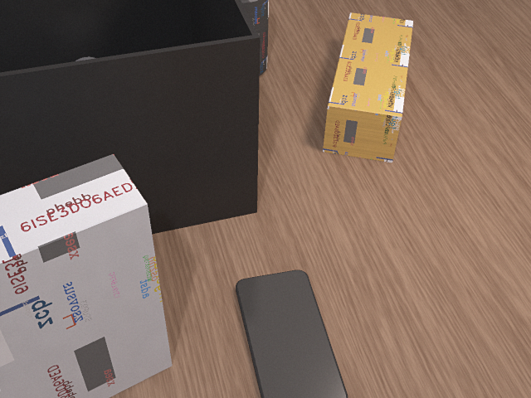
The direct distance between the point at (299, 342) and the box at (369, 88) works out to 0.315m.
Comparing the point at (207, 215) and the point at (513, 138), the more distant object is the point at (513, 138).
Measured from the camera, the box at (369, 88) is 0.781m away.
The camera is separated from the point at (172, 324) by 0.639m.
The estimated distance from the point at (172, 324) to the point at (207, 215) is 0.131m.
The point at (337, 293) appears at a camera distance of 0.667m.
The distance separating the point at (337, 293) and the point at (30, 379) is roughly 0.295m.
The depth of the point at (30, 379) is 0.511m.
